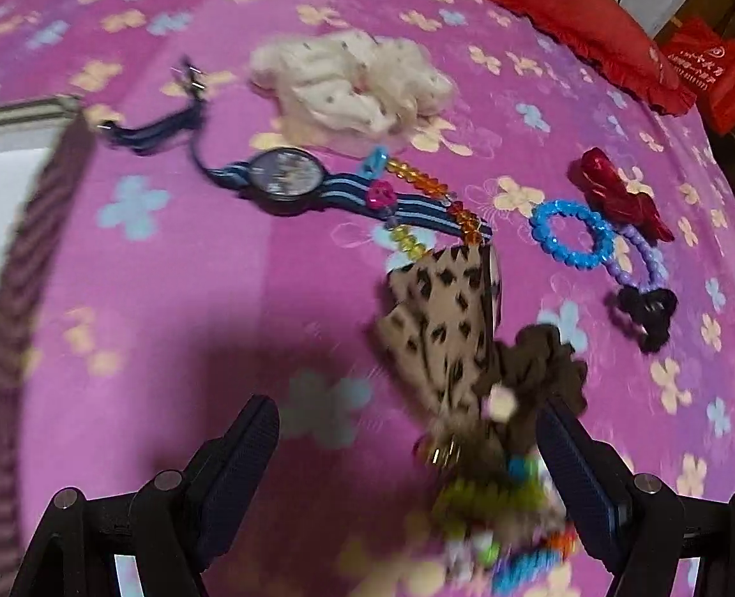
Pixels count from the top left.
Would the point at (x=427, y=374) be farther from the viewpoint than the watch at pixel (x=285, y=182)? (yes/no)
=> no
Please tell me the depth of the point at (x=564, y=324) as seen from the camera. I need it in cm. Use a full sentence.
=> From the viewpoint of this photo, the point at (x=564, y=324) is 20.5 cm away.
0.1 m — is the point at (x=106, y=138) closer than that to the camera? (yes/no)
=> no
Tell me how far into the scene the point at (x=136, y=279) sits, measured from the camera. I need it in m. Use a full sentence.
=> Relative to the camera, the point at (x=136, y=279) sits at a depth of 0.155 m.
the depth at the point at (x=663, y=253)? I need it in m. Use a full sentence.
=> From where the picture was taken, the point at (x=663, y=253) is about 0.272 m away.
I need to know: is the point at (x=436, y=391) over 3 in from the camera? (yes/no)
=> yes
